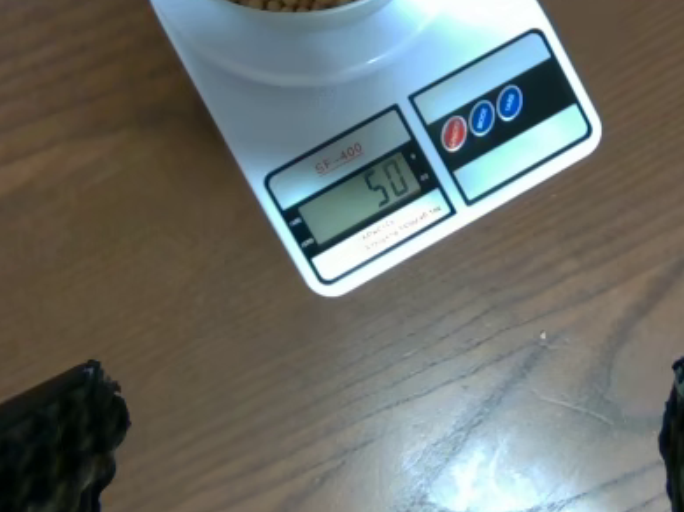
The display is approximately 1.8 centimetres in width.
Going straight from the display seen at (x=383, y=186) to the scale seen at (x=399, y=111) covers 3.4 centimetres.
At full length, the display measures close to 5.0 centimetres.
